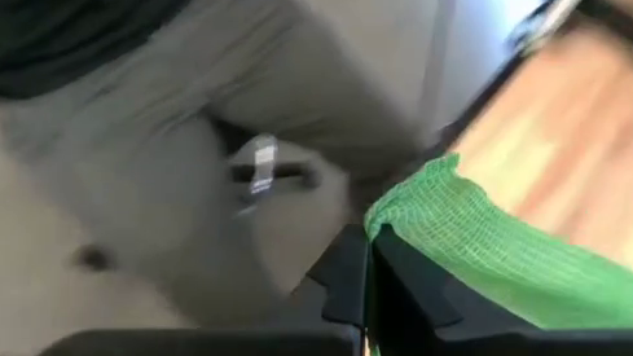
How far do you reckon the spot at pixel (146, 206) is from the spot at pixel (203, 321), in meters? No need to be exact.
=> 0.17 m
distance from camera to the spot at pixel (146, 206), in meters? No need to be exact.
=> 0.54 m
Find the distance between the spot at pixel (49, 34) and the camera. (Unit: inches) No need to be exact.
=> 19 in
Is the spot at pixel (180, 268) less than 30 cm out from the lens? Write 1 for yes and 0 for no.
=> 0
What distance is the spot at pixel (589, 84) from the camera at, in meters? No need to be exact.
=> 0.54 m
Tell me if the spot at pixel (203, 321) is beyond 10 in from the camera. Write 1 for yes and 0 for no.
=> 1
